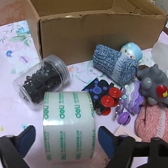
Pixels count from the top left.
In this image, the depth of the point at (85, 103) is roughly 14.5 cm.
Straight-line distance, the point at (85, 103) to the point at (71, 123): 2.6 cm.
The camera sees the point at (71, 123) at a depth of 13.1 cm.
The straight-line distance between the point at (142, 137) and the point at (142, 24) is 20.8 cm.
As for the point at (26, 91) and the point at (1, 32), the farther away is the point at (1, 32).
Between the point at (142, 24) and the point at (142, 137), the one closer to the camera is the point at (142, 137).
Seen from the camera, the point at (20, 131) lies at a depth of 19.3 cm.
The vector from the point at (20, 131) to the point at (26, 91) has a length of 5.8 cm.
